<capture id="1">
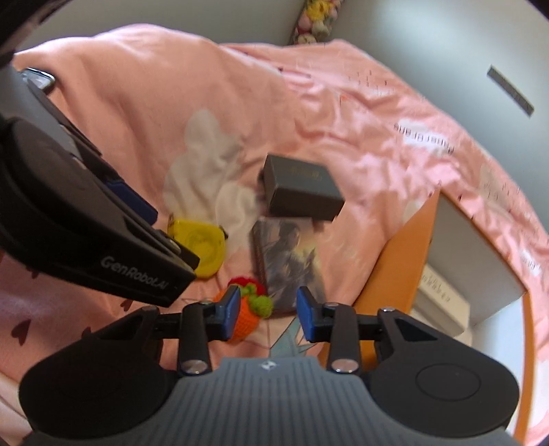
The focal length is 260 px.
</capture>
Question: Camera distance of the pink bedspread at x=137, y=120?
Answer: 182 millimeters

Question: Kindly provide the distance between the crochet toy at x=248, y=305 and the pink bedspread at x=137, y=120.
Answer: 179 millimeters

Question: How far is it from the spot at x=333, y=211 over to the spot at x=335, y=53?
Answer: 894 millimeters

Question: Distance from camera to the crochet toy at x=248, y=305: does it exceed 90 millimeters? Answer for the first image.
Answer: Yes

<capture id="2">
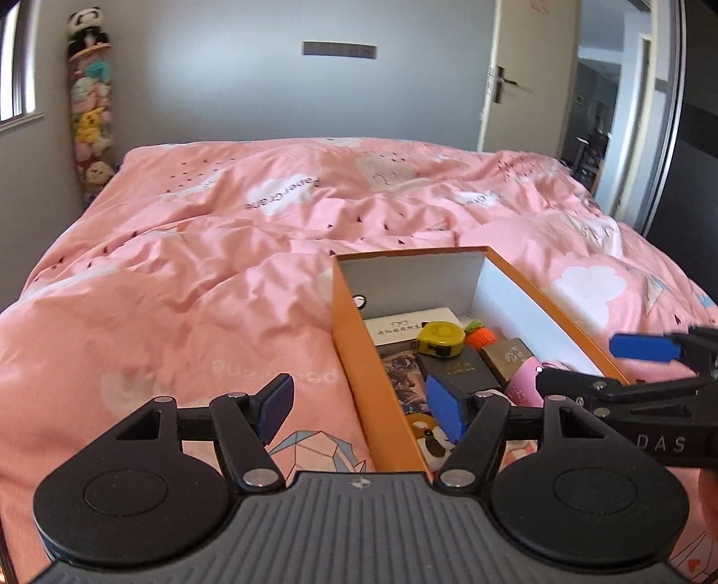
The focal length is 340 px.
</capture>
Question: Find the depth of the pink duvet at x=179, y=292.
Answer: 404 millimeters

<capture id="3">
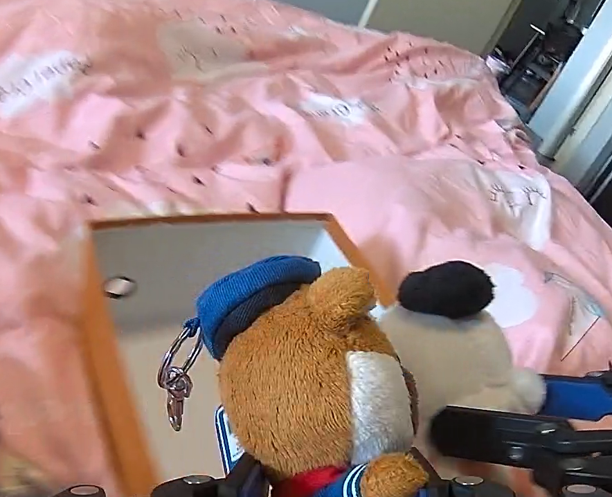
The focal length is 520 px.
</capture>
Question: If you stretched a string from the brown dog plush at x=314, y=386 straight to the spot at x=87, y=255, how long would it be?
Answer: 258 millimeters

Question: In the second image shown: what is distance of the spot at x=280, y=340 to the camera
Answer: 383 millimeters

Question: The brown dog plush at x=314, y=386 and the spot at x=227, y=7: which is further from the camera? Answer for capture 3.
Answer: The spot at x=227, y=7

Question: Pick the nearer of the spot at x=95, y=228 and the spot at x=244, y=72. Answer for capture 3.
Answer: The spot at x=95, y=228

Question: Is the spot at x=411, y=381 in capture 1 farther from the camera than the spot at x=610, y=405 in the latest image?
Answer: No

